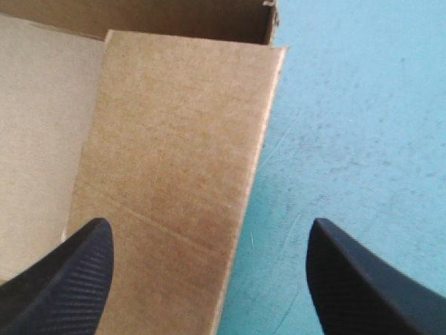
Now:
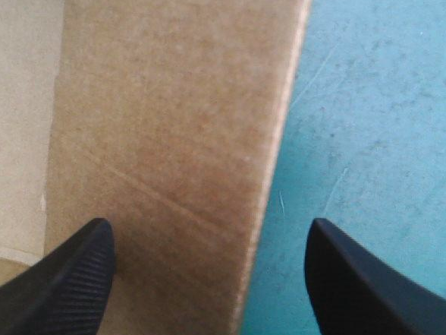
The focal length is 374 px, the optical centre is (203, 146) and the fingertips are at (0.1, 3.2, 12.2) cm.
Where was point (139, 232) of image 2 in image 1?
[150, 255]
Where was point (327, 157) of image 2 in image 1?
[285, 206]
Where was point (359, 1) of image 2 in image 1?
[307, 97]
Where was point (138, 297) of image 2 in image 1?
[147, 301]
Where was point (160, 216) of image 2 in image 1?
[167, 244]
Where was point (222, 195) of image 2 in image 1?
[212, 229]
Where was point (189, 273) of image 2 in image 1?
[187, 281]
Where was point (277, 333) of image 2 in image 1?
out of view
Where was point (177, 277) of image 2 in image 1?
[178, 284]
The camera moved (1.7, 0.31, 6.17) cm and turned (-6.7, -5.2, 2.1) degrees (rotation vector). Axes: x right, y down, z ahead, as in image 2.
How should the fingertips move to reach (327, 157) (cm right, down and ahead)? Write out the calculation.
Same point in image 1: (285, 206)
Lens distortion: small
With the camera's turn undone = (285, 206) rotated by (6.7, 5.2, -2.1) degrees = (322, 159)
Disparity in x = 322 - 327 = -5 px, too small to triangulate
Depth by eye ≈ 19.4 cm
Right of the camera = (x - centre x) × depth / focal length = (327 - 203) × 19.4 / 374 = 6.4 cm
Down from the camera = (y - centre y) × depth / focal length = (157 - 146) × 19.4 / 374 = 0.6 cm
From the fingertips = (right, down, depth) - fingertips = (6.4, 0.6, 19.4) - (0.1, 3.2, 12.2) = (6.3, -2.6, 7.2) cm
Between the fingers? no
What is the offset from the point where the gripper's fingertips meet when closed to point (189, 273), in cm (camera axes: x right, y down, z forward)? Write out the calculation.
Same point in image 1: (187, 281)
Lens distortion: small
With the camera's turn undone = (187, 281) rotated by (6.7, 5.2, -2.1) degrees = (225, 233)
Disparity in y = 233 - 273 = -40 px
Pixels from centre = 233 - 146 = 87 px
Depth = (focal length × move down - pixels from centre × move ahead) / disparity = (374 × 0.31 - 87 × 6.17) / (-40) = (115.94 - 536.79) / (-40) = -420.85 / (-40) = 10.5 cm
Right of the camera = (x - centre x) × depth / focal length = (189 - 203) × 10.5 / 374 = -0.4 cm
Down from the camera = (y - centre y) × depth / focal length = (273 - 146) × 10.5 / 374 = 3.6 cm
From the fingertips = (right, down, depth) - fingertips = (-0.4, 3.6, 10.5) - (0.1, 3.2, 12.2) = (-0.5, 0.4, -1.7) cm
Between the fingers? yes
